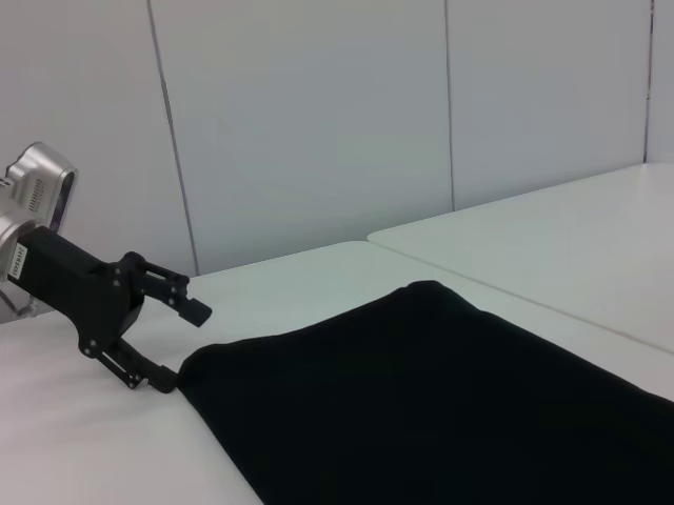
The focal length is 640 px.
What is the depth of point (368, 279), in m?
0.691
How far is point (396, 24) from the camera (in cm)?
86.1
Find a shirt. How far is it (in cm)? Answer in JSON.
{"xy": [442, 400], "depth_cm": 43.3}
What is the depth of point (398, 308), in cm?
59.0
